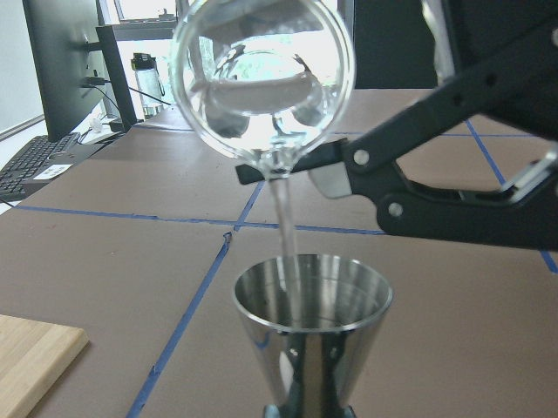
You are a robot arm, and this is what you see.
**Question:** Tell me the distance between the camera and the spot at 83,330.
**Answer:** approximately 40.3 centimetres

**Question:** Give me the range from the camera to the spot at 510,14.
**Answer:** approximately 13.2 centimetres

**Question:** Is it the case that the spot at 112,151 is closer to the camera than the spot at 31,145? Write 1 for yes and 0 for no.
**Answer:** 1

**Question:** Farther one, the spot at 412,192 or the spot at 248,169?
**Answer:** the spot at 248,169

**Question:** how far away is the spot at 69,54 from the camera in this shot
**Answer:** approximately 90.6 centimetres

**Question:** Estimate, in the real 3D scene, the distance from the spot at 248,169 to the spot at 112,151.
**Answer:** approximately 78.7 centimetres

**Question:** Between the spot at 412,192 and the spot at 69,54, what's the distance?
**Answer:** approximately 97.2 centimetres

